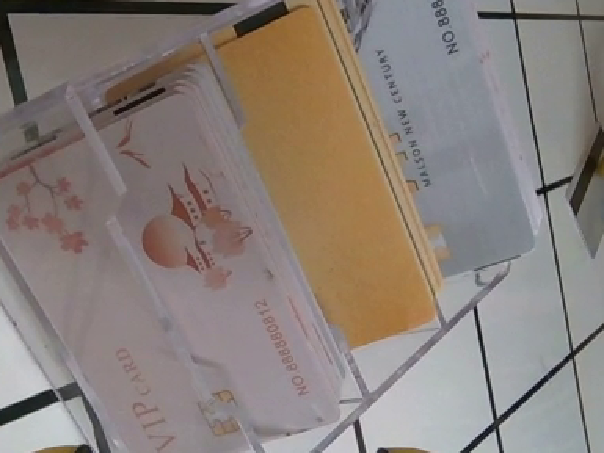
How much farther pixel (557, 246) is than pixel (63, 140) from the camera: 25.6 cm.
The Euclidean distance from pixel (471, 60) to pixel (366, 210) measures 4.6 cm.
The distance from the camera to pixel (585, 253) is 41.8 cm.
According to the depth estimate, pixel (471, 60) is 16.0 cm from the camera.
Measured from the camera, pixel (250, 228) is 13.5 cm away.
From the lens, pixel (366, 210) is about 15.5 cm away.
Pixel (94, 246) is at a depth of 13.7 cm.
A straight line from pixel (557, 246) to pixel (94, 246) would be 31.8 cm long.
